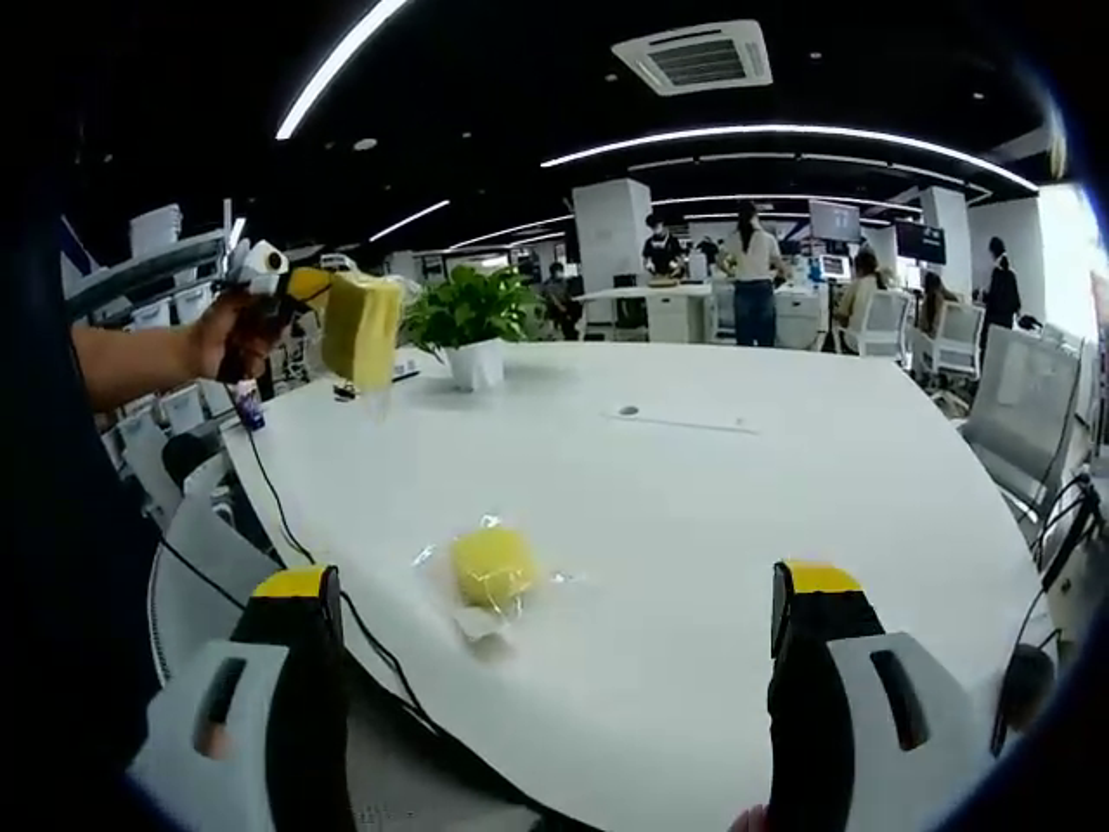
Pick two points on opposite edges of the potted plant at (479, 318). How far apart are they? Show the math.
Actual span ≈ 27.3 cm
Opposite edges: (445, 354), (517, 279)
Span in the image = √((517 - 445)² + (354 - 279)²) = 104 px
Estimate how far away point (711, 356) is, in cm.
109.4
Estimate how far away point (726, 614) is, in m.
0.25
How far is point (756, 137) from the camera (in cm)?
299.9
